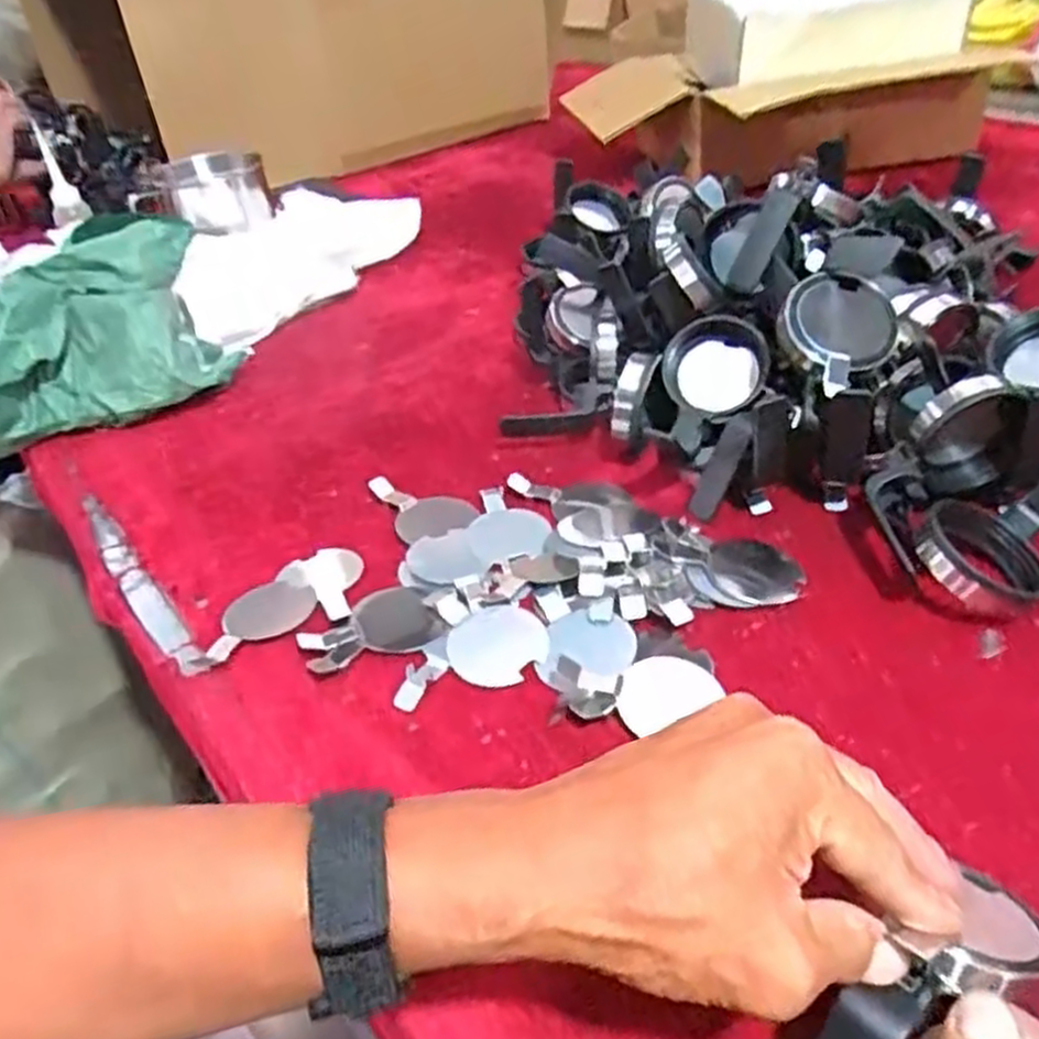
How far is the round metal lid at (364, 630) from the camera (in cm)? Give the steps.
Endpoints: (299, 648), (436, 611)
Physical span ≈ 8.4 cm
Span in the image = √((436 − 299)² + (648 − 611)²) = 142 px
Focal length ≈ 870 px
Distance = focal length × physical span ÷ span in the image = 870 × 8.4 ÷ 142 = 51.5 cm
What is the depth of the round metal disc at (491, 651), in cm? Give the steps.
Endpoints: (446, 645), (548, 645)
Physical span ≈ 5.8 cm
Span in the image = 548 − 446 = 102 px
Distance = focal length × physical span ÷ span in the image = 870 × 5.8 ÷ 102 = 49.5 cm
